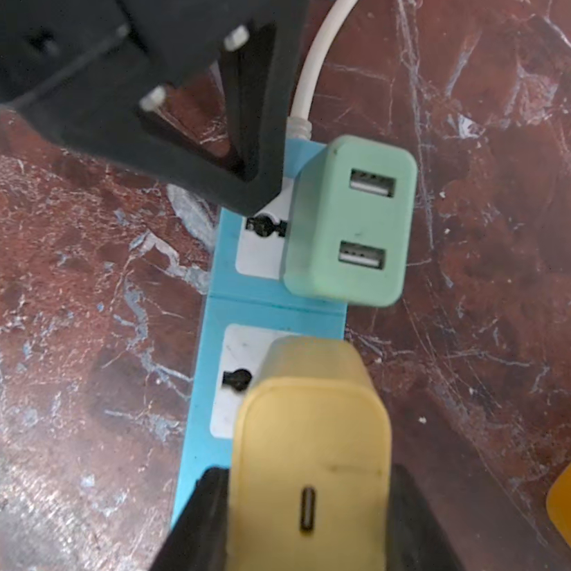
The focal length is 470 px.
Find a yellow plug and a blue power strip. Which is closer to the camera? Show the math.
Yellow plug: pixel (309, 476), depth ≈ 8.0 cm
Blue power strip: pixel (254, 311), depth ≈ 15.7 cm
Comparison: 8.0 < 15.7
Answer: yellow plug
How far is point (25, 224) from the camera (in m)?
0.173
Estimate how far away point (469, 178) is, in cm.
21.6
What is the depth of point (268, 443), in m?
0.080
